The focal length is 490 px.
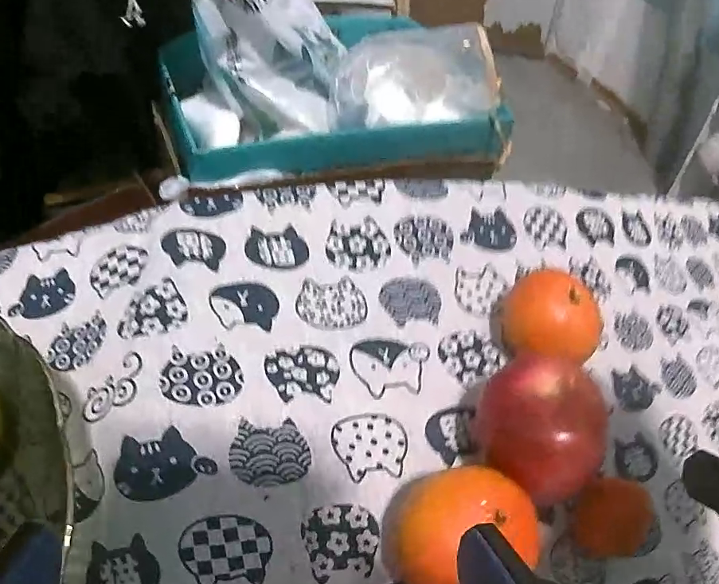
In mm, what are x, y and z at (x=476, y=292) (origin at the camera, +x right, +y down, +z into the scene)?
(77, -2, 317)

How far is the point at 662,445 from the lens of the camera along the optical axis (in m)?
0.28

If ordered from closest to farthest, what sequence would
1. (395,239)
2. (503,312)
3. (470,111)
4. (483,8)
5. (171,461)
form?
1. (171,461)
2. (503,312)
3. (395,239)
4. (470,111)
5. (483,8)

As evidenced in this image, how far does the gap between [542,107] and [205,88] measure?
47.18 inches

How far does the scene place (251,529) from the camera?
18.9 centimetres

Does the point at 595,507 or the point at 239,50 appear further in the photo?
the point at 239,50

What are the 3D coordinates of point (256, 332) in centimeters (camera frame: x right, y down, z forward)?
(-5.5, 2.2, 26.0)

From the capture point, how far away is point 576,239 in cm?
36.0

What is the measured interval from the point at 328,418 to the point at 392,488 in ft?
0.16

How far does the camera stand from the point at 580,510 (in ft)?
0.70

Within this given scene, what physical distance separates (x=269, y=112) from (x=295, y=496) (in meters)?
0.39

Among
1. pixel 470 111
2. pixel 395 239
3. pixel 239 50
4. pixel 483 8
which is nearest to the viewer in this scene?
pixel 395 239

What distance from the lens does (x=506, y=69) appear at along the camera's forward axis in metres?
1.53

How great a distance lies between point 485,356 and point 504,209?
0.12 meters

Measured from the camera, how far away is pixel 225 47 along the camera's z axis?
0.43 metres

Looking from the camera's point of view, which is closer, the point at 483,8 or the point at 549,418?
the point at 549,418

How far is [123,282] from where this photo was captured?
0.26 metres

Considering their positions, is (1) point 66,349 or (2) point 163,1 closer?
(1) point 66,349

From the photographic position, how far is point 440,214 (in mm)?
334

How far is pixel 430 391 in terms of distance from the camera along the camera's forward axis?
266 millimetres

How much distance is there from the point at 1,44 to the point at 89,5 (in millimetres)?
107

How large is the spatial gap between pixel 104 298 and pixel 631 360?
0.35 metres

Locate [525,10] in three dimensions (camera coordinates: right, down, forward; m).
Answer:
(0.660, -1.055, 1.527)
